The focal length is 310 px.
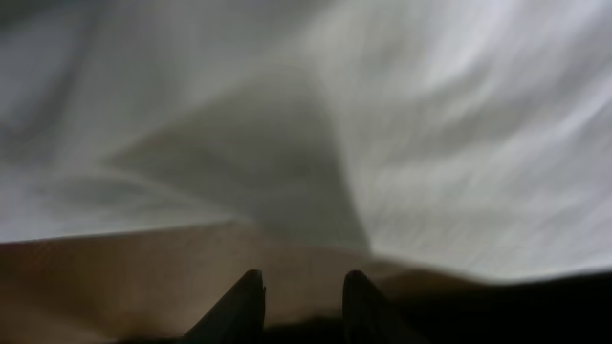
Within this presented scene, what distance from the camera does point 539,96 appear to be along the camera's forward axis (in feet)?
0.215

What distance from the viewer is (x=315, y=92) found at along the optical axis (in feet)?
0.250

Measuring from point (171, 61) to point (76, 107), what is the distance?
0.040m

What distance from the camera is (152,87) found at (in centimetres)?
8.2

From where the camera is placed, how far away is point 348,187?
0.100 m

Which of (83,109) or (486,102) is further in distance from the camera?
(83,109)

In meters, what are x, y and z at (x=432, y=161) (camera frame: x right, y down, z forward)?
(0.036, -0.003, 0.086)

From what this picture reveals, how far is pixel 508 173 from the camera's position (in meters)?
0.083

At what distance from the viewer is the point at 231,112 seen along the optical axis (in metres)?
0.085

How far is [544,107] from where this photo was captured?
0.220 feet

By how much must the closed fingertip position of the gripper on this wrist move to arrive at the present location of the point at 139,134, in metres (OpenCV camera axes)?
(-0.051, -0.046, 0.001)

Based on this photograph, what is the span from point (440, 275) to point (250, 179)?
3.57 inches

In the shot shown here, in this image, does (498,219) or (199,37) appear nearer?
(199,37)

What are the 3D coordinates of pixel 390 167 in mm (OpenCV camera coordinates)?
(26, -1, 91)

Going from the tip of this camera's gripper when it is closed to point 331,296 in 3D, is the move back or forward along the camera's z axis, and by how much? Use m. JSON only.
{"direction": "forward", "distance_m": 0.066}

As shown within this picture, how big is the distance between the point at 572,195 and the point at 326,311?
130 mm

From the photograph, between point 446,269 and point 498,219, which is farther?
point 446,269

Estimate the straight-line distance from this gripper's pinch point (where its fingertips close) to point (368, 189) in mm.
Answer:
36

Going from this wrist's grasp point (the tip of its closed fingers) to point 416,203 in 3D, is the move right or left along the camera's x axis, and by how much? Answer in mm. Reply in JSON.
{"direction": "right", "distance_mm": 37}

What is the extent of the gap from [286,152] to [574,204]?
8.3 cm

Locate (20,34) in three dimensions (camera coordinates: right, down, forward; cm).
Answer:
(-7.0, -3.4, 7.6)

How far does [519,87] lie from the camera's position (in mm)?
65

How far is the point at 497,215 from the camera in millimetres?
97

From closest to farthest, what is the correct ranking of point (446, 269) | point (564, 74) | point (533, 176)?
point (564, 74) → point (533, 176) → point (446, 269)

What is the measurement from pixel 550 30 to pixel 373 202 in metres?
0.063

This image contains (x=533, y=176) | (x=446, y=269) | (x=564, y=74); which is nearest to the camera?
(x=564, y=74)
